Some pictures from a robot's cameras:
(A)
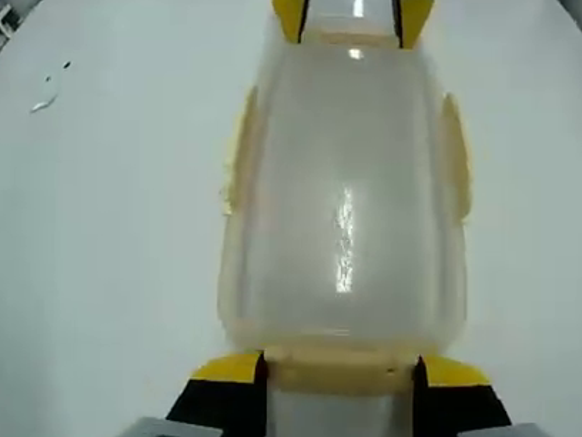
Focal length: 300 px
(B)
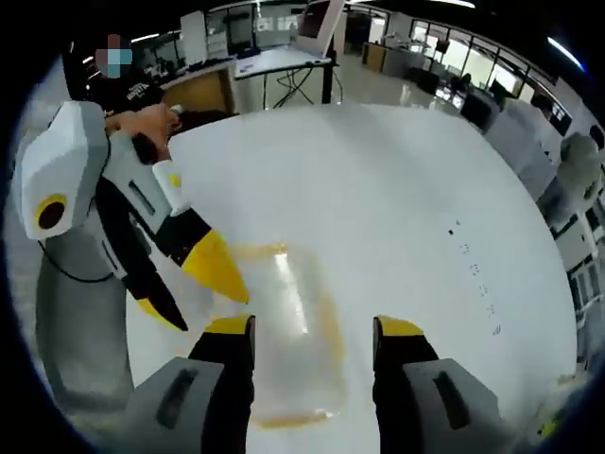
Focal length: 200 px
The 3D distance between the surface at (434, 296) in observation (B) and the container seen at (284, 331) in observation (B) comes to 0.215 m.
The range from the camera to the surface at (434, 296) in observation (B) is 0.239 m.
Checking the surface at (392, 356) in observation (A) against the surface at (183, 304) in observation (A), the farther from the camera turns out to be the surface at (183, 304) in observation (A).
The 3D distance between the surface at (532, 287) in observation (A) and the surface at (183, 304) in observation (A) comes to 0.176 m.
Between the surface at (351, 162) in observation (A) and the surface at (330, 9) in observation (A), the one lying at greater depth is the surface at (330, 9) in observation (A).
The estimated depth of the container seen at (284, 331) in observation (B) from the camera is 0.219 m.
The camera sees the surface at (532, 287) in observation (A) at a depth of 0.113 m.
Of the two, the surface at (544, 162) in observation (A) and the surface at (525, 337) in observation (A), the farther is the surface at (544, 162) in observation (A).
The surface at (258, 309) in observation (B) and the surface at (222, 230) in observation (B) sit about 0.137 m from each other.
